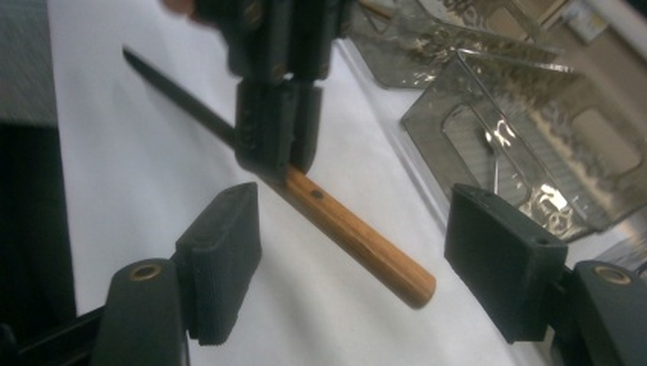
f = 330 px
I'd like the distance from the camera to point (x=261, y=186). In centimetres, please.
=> Close to 19.8 cm.
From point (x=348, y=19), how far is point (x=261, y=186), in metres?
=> Best guess: 0.103 m.
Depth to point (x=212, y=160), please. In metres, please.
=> It's roughly 0.193 m from the lens.
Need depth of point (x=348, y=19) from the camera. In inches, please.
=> 5.6 in, roughly.
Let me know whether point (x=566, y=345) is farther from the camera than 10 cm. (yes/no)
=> No.
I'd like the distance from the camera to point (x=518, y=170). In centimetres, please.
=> Somewhere near 21.7 cm.
